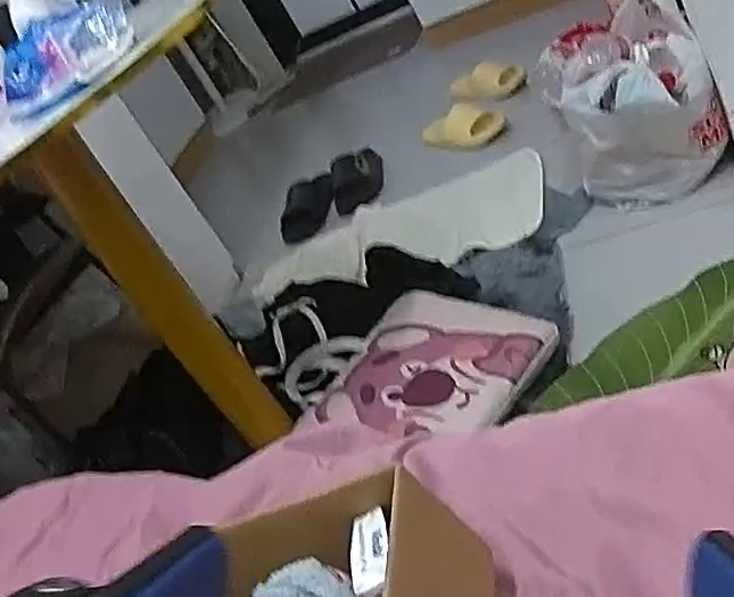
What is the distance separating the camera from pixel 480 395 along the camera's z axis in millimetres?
1111

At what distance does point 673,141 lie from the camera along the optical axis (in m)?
1.279

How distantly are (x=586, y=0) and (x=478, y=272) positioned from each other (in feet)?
3.906

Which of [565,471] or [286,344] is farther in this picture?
[286,344]

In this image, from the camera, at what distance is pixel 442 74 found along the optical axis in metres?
2.334

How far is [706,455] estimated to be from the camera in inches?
15.55

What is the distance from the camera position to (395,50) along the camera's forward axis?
2.708 metres

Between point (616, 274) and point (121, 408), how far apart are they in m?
0.876

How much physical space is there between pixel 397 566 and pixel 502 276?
114.1 cm

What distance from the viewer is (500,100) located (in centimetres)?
197.2

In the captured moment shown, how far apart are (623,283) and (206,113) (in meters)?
2.096

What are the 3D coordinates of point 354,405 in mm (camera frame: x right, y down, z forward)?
(-18, 147, 1174)

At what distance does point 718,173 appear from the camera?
133.7 centimetres

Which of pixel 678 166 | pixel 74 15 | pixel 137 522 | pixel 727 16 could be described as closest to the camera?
pixel 137 522

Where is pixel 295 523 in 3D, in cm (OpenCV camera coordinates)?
(-3.5, 10.6, 39.3)

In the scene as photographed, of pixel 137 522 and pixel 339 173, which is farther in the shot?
pixel 339 173

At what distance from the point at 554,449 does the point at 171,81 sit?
266.8 cm

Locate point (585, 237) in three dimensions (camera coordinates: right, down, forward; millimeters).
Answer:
(368, -105, 1409)

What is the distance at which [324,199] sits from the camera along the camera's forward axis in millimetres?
1958

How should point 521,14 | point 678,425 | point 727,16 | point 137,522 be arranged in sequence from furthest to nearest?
1. point 521,14
2. point 727,16
3. point 137,522
4. point 678,425

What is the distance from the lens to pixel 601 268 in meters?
1.325

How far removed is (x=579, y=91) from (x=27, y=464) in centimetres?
110.6

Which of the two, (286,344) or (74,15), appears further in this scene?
(286,344)
